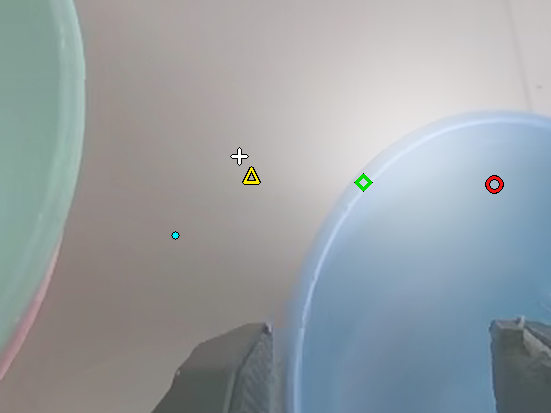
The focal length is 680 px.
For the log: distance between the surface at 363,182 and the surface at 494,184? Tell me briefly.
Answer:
Estimated: 1.8 in.
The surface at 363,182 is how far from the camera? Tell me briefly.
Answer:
4.6 in or so.
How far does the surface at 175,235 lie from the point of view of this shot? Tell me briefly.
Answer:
Its depth is about 6.4 in.
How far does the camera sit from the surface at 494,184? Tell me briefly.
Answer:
About 5.8 in.
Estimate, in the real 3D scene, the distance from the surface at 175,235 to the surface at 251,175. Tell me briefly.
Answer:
Around 1.2 in, point to point.
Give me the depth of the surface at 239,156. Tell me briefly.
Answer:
Approximately 7.2 in.
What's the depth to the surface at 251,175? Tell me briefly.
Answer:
The depth is 7.1 in.
